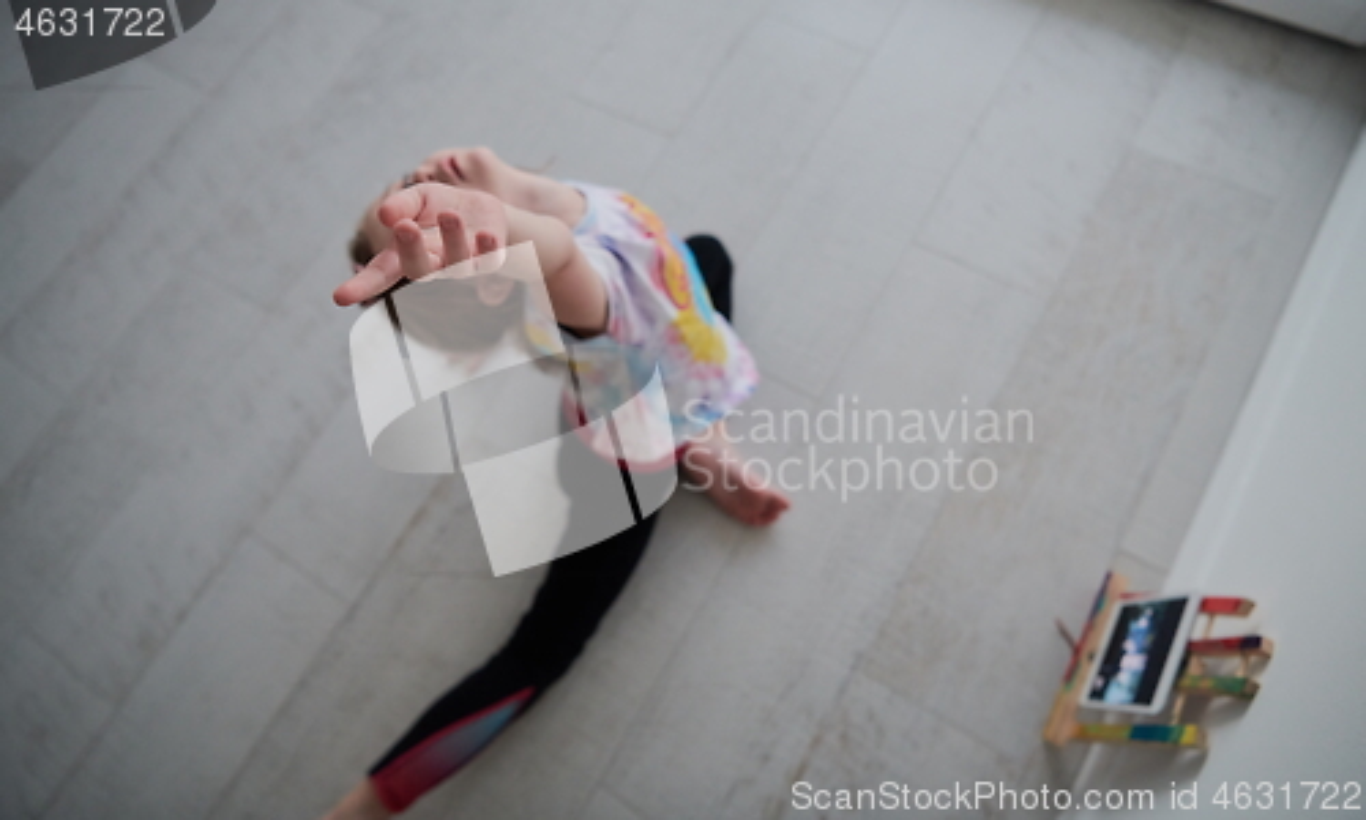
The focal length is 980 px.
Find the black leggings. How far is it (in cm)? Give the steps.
Pixel: (534, 635)
Endpoints: (397, 810), (730, 263)
Span in the image = √((730 - 397)² + (810 - 263)²) = 640 px
Real span ≈ 80.3 cm
Distance from the camera = focal length · real span / span in the image = 980 · 80.3 / 640 = 123.0 cm
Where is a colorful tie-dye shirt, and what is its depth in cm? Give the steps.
Pixel: (654, 321)
Endpoints: (596, 187), (700, 433)
Span in the image = √((700 - 596)² + (433 - 187)²) = 267 px
Real span ≈ 30.9 cm
Distance from the camera = focal length · real span / span in the image = 980 · 30.9 / 267 = 113.4 cm
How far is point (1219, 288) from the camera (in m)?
1.386
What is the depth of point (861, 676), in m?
1.278
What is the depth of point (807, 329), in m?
1.419
